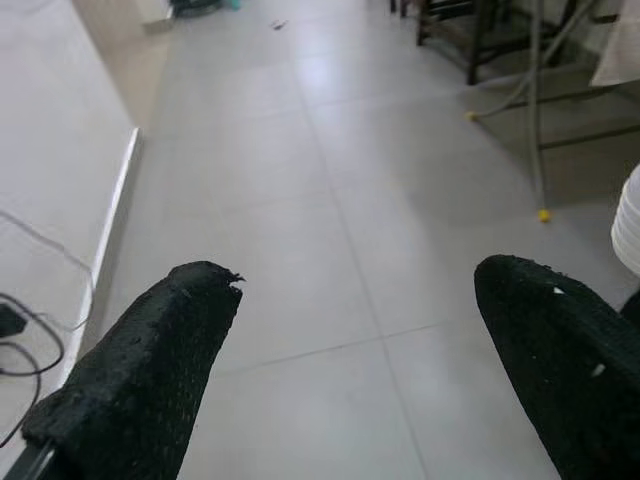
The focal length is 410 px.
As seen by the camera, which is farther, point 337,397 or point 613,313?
point 337,397

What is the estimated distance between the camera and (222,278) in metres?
0.09

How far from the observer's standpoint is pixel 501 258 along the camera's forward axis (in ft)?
0.32

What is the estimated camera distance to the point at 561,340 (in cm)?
6.9

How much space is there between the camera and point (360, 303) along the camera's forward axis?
102.3 cm

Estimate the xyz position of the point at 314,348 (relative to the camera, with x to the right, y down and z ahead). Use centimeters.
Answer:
(-2.2, 25.9, 96.0)

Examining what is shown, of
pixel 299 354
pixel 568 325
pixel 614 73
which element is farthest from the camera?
pixel 299 354

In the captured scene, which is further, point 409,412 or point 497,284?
point 409,412

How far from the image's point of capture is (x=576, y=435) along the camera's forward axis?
67 millimetres

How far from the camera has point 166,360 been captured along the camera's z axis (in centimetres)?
6.6

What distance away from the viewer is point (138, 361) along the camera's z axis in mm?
61

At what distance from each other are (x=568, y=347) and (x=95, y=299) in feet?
4.09

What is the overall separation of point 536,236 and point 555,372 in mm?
1139

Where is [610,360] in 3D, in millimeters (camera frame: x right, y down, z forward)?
(43, 18, 60)

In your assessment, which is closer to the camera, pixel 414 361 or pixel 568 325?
pixel 568 325

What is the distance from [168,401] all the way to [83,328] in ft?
3.84

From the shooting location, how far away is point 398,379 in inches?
34.86

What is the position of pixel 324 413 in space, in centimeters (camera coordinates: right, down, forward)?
(0.1, 36.9, 85.7)

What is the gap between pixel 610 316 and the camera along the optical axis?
6.8 centimetres

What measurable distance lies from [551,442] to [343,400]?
0.85 metres

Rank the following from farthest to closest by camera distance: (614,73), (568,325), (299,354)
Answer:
(299,354)
(614,73)
(568,325)

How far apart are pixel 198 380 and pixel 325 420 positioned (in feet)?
2.78
